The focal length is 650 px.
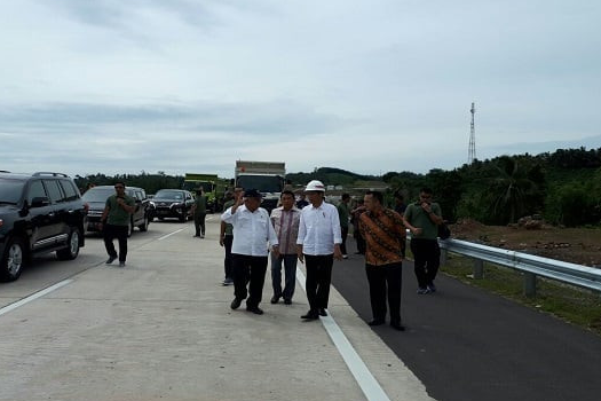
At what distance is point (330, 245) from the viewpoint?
8.51m

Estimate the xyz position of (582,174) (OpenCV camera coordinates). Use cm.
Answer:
(3378, -308, 7874)

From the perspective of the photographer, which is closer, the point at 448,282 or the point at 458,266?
the point at 448,282

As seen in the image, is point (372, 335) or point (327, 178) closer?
point (372, 335)

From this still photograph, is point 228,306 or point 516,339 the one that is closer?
point 516,339

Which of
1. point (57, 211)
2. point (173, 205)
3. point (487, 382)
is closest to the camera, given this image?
point (487, 382)

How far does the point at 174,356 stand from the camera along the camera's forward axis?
635 cm

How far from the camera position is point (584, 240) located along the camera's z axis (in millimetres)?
28815

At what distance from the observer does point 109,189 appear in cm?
2323

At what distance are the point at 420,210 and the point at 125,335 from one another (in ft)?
18.3

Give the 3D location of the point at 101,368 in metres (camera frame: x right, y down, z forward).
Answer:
(-1.82, 1.53, 5.88)

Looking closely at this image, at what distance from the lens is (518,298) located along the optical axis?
10.5 m

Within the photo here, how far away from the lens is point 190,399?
5083 mm

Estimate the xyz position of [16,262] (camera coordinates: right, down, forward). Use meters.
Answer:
(-4.93, 1.08, 11.13)

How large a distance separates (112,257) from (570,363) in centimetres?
984

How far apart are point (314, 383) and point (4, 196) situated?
324 inches

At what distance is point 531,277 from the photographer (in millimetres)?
10565

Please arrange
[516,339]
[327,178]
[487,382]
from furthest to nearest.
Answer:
[327,178] > [516,339] > [487,382]

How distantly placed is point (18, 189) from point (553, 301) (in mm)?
9403

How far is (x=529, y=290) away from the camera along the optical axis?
1059 cm

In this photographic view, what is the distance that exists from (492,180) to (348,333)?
5158cm

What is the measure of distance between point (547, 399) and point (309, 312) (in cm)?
370

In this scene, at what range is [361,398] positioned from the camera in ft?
17.3
